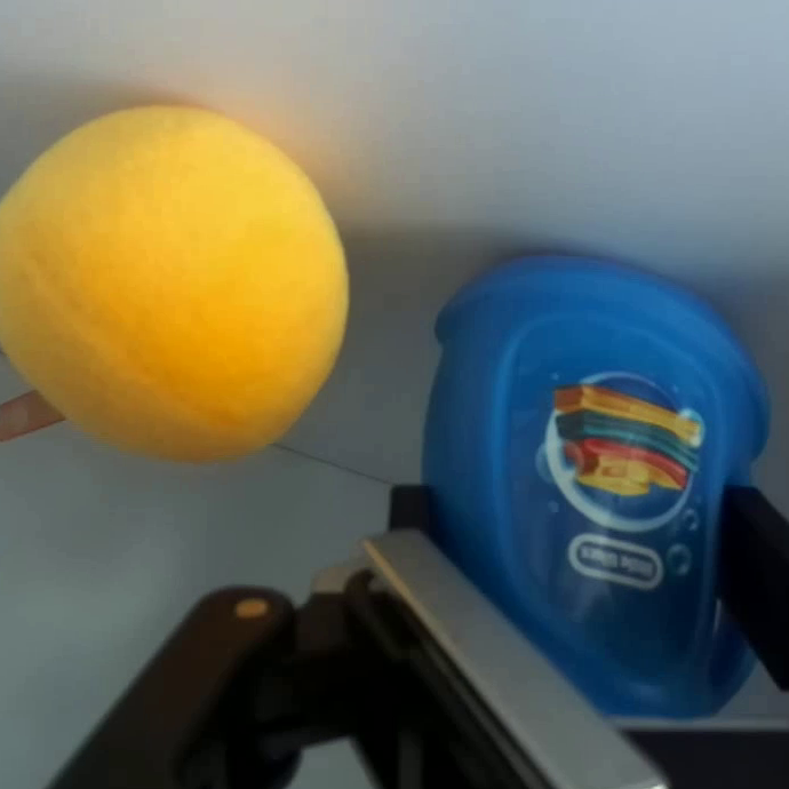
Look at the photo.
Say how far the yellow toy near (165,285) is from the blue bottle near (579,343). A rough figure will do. It's about 7 centimeters.
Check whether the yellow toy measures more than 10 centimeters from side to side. no
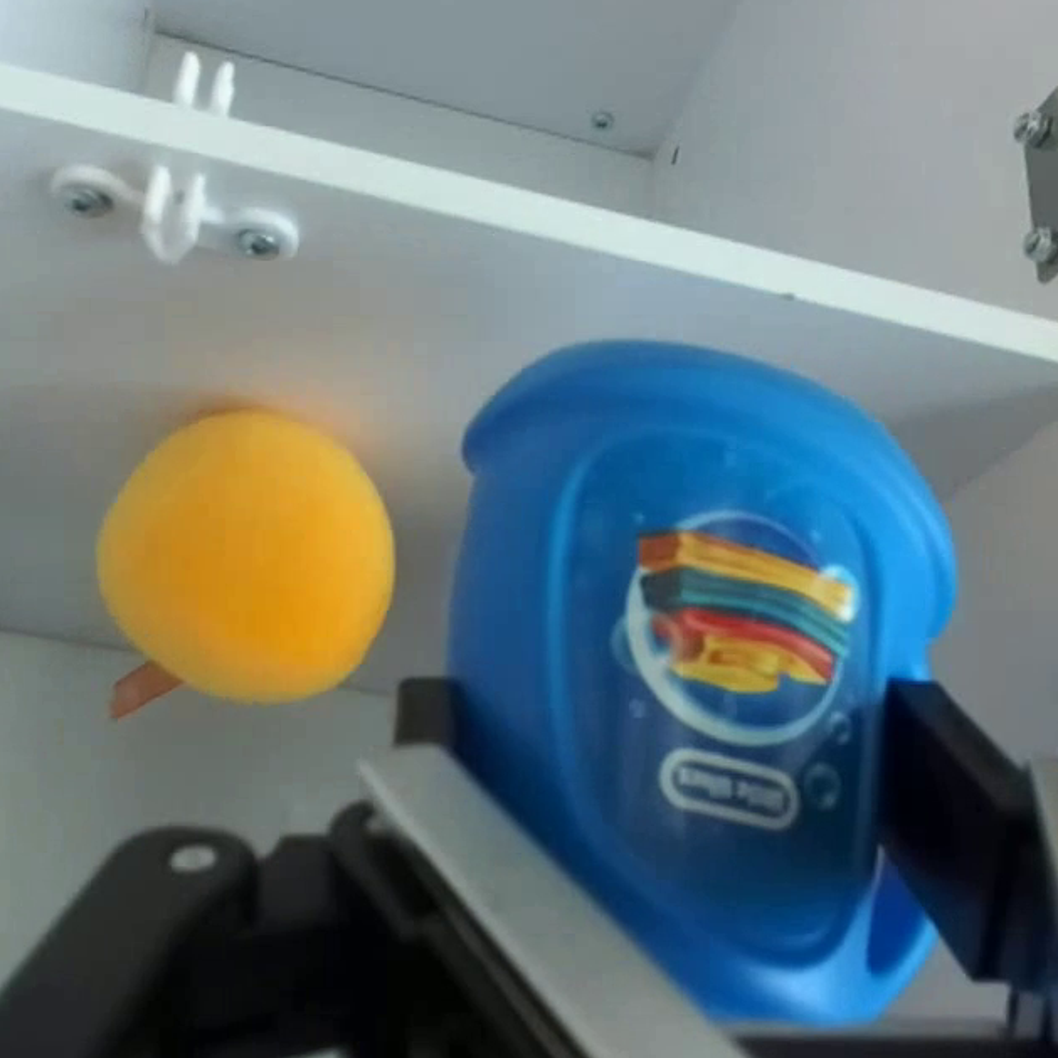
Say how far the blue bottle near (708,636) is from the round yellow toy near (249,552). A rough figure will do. It's about 13 centimeters.
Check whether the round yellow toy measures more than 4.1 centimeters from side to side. yes
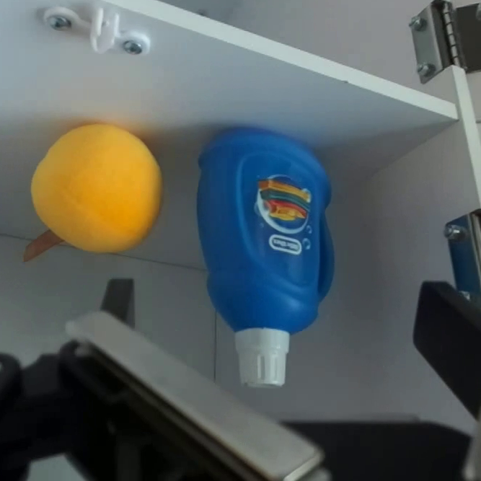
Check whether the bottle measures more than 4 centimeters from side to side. yes
